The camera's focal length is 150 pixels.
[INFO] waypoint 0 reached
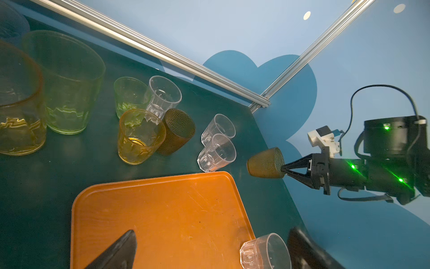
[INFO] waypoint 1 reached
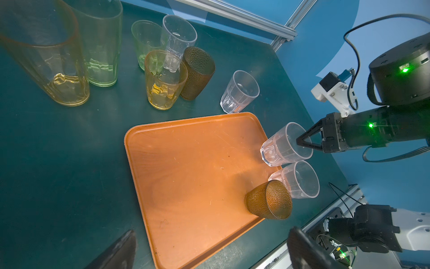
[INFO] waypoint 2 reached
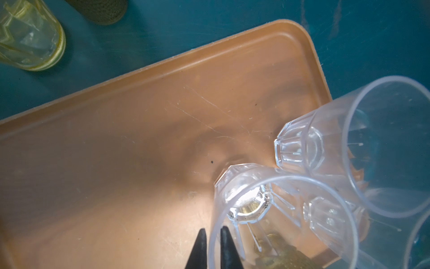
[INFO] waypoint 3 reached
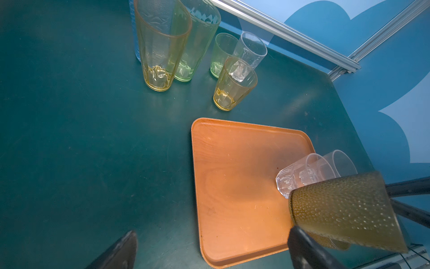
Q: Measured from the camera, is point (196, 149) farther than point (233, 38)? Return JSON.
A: {"answer": false}
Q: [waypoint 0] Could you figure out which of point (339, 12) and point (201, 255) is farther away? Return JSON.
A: {"answer": "point (339, 12)"}
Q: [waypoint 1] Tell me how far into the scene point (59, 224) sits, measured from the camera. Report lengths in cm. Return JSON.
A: {"answer_cm": 21.4}
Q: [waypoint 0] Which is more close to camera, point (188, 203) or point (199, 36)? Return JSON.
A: {"answer": "point (188, 203)"}
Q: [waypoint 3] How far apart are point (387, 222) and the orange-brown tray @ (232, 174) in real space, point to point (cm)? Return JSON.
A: {"answer_cm": 21.8}
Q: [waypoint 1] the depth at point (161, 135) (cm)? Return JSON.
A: {"answer_cm": 32.8}
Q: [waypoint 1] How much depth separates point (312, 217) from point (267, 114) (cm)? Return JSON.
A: {"answer_cm": 9.0}
